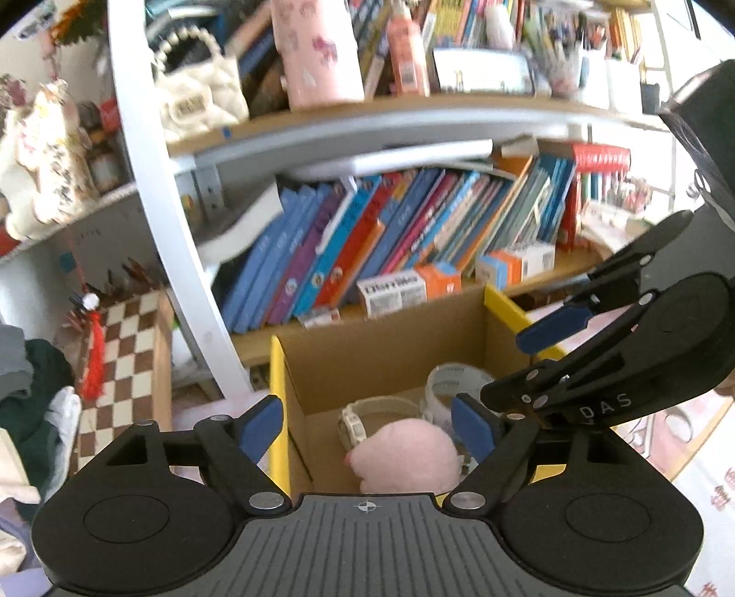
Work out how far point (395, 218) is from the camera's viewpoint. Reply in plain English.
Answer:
Estimated at 19.3 in.
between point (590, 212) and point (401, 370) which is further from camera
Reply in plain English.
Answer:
I'd go with point (590, 212).
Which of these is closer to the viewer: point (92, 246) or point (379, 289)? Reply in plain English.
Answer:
Going with point (379, 289).
